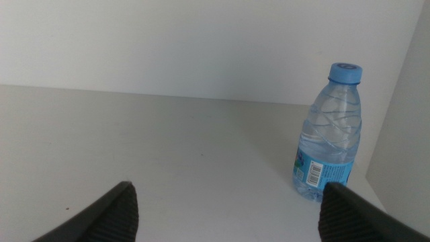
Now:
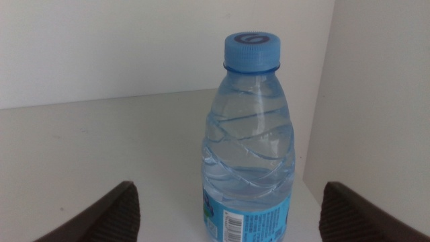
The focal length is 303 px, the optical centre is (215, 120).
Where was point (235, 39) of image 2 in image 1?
[337, 65]
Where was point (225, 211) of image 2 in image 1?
[312, 161]
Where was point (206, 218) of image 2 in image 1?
[296, 168]
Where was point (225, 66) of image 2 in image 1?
[328, 78]
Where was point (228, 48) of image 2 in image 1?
[333, 68]
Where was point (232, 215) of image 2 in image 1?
[316, 164]
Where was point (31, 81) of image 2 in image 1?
[176, 78]
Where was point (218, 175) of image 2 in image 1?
[312, 139]
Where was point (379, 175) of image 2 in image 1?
[425, 191]
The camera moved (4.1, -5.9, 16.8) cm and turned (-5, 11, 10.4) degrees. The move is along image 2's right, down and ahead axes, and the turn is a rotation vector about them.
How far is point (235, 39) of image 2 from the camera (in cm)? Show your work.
In image 1: (337, 65)
Lens distortion: small
Corrected for the turn = (337, 65) rotated by (5, -11, -10.4) degrees = (262, 25)
Parallax in x = 262 - 235 = 27 px
Pixels from centre = 262 - 215 = 47 px
Depth = (focal length * move right - pixels from centre * move ahead) / parallax = (303 * 4.1 - 47 * 16.8) / 27 = (1242.3 - 789.6) / 27 = 452.7 / 27 = 16.8 cm
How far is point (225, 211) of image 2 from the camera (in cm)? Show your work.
In image 1: (312, 161)
Lens distortion: small
Corrected for the turn = (312, 161) rotated by (5, -11, -10.4) degrees = (254, 121)
Parallax in y = 121 - 211 = -90 px
Pixels from centre = 121 - 120 = 1 px
Depth = (focal length * move down - pixels from centre * move ahead) / parallax = (303 * (-5.9) - 1 * 16.8) / (-90) = (-1787.7 - 16.8) / (-90) = -1804.5 / (-90) = 20.1 cm
